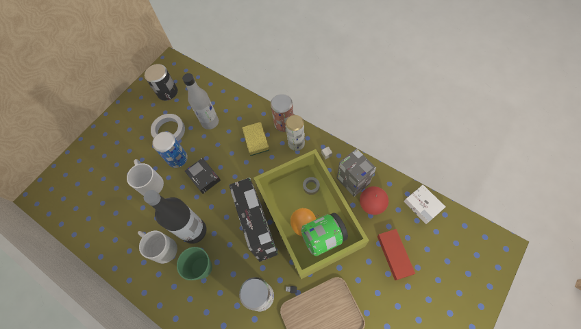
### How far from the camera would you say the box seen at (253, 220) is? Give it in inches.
32.8 in

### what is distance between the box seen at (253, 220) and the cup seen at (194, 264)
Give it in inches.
10.9 in

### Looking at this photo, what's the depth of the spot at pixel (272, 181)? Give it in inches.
41.7 in

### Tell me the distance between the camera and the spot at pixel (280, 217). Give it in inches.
40.4 in

